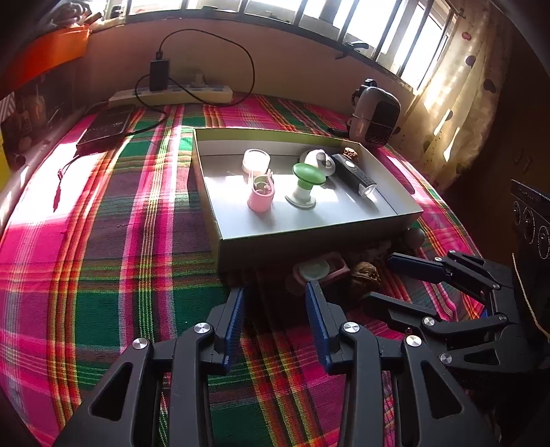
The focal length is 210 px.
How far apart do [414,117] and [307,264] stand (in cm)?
84.9

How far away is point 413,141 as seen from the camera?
2.124ft

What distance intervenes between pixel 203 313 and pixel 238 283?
3.2 cm

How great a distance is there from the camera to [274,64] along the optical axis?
410 mm

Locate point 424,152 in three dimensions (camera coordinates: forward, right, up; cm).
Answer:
(63.4, 58.1, 31.6)

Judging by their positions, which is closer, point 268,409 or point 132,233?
point 268,409

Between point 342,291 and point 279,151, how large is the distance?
0.596ft

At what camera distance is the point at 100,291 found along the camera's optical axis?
10.2 centimetres

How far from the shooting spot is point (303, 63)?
0.42 metres

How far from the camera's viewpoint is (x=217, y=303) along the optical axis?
12.6cm

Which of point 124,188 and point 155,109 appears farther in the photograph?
point 155,109

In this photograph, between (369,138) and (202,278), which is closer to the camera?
(202,278)

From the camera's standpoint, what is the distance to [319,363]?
0.377 ft

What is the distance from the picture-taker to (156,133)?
0.766 ft

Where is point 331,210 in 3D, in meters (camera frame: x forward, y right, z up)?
(0.213, 0.058, 0.023)

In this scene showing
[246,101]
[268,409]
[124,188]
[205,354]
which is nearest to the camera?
[205,354]

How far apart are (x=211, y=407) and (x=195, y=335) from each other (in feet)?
0.19

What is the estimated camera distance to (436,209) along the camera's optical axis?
1.065 ft

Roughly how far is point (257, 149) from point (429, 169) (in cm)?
83.0

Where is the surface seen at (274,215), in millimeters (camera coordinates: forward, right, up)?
(185, 0, 16)

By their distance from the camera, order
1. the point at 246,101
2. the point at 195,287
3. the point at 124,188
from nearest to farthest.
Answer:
the point at 195,287
the point at 124,188
the point at 246,101

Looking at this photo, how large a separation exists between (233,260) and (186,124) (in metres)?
0.25

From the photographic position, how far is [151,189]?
17.1cm
